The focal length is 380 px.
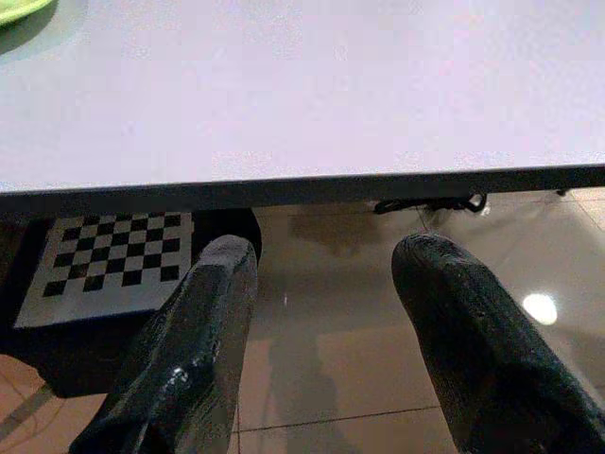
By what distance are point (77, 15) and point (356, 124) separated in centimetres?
19.8

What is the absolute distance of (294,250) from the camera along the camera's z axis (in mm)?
1008

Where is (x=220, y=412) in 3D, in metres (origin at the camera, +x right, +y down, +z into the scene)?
(-0.014, 0.033, 0.067)

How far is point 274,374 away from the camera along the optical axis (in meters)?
0.804

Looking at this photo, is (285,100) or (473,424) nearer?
(473,424)

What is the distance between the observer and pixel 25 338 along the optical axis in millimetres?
581

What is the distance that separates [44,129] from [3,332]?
554 mm

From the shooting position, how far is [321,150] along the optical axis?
0.180m

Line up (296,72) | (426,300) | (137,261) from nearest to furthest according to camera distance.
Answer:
(426,300) → (296,72) → (137,261)

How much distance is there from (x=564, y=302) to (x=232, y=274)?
1128mm

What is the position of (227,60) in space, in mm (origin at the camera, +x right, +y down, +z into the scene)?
(-43, -93, 218)

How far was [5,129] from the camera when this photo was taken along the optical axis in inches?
7.24

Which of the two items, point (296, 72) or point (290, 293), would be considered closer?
point (296, 72)

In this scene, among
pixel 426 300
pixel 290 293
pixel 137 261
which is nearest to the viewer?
pixel 426 300

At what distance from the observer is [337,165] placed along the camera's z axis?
17.5cm

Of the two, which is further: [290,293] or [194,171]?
[290,293]

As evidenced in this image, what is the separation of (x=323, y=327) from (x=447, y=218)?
0.549 m

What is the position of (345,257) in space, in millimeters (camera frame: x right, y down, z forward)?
(114, 92, 997)

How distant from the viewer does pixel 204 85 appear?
205 millimetres

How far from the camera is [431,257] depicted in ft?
0.274

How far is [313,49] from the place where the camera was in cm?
22.7

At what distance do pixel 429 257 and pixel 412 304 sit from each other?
0.051 feet

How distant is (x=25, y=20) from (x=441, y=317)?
299 mm
